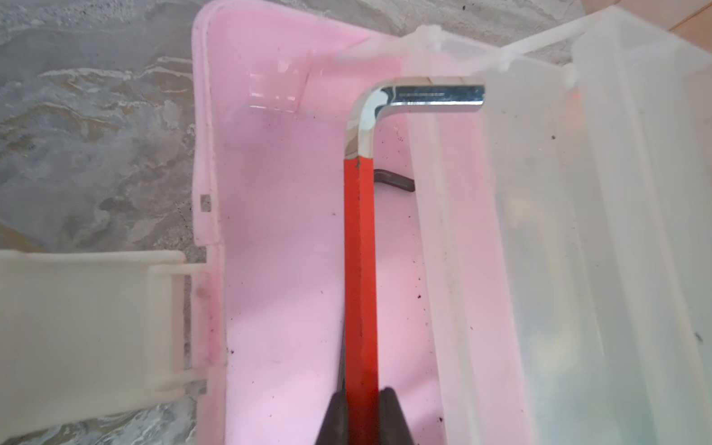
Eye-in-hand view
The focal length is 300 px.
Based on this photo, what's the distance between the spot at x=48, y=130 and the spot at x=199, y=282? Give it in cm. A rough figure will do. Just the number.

14

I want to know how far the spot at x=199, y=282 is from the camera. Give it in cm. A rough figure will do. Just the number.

11

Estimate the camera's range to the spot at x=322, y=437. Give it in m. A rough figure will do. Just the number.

0.07

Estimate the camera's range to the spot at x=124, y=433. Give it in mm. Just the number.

149

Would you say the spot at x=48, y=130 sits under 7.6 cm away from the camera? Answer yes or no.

No

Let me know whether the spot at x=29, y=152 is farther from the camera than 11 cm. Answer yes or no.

Yes

